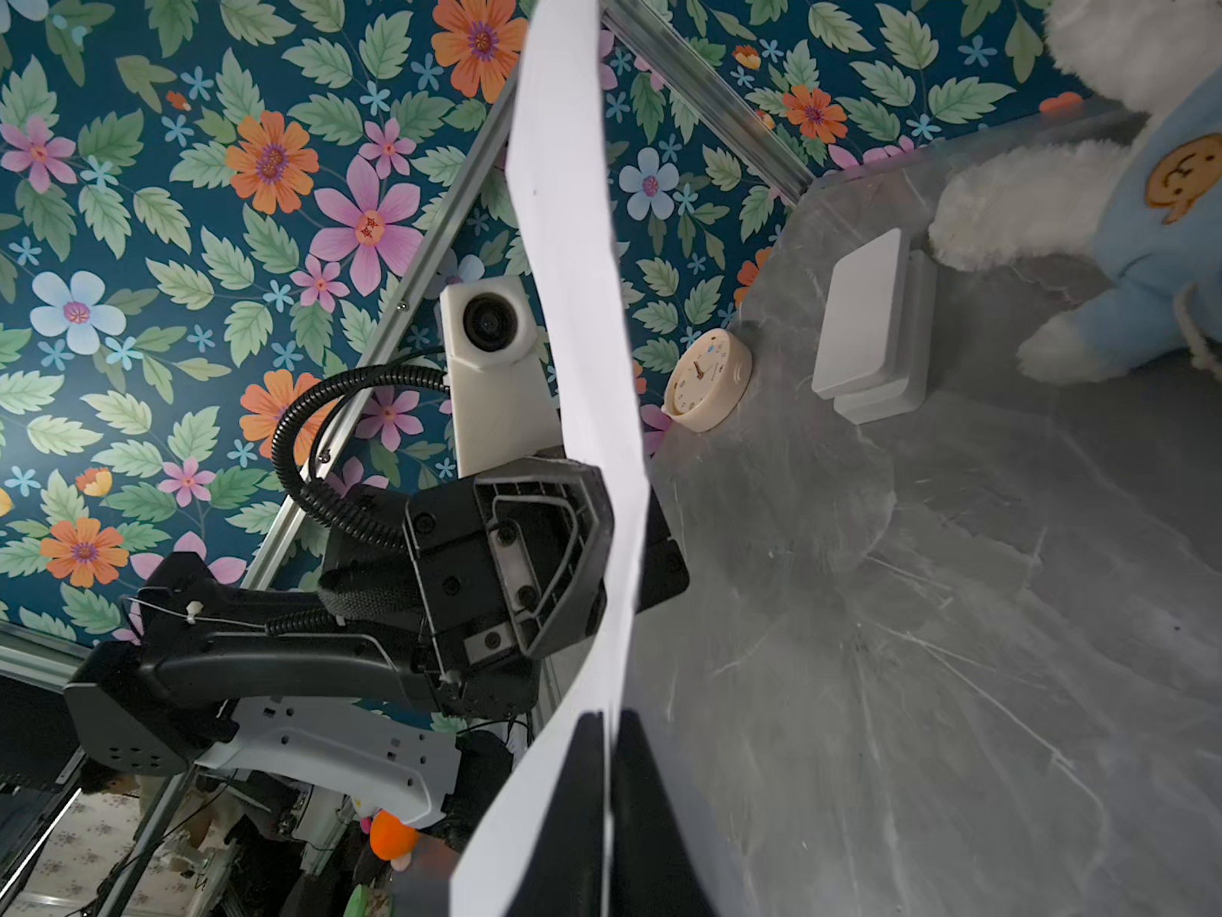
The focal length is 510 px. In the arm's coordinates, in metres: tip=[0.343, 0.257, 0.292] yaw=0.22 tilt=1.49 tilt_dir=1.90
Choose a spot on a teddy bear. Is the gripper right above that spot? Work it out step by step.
Teddy bear: at (1183, 208)
Where the gripper would land: below the picture
Gap right in the picture ≈ 0.203 m
Gap up in the picture ≈ 0.205 m
Picture right, in the arm's axes = (cos(yaw), sin(yaw)) = (cos(0.22), sin(0.22)) = (0.976, 0.218)
Picture up, in the arm's axes = (-sin(yaw), cos(yaw)) = (-0.218, 0.976)
Move = gap right * picture right + gap up * picture up = 0.203 * (0.976, 0.218) + 0.205 * (-0.218, 0.976) = (0.153, 0.244) m
Goal = tip + move = (0.343, 0.257) + (0.153, 0.244) = (0.496, 0.501) m
Length of the move = sqrt(0.153^2 + 0.244^2) = 0.288 m
Lined up (within 0.02 m)? 0.288 >= 0.02, so no
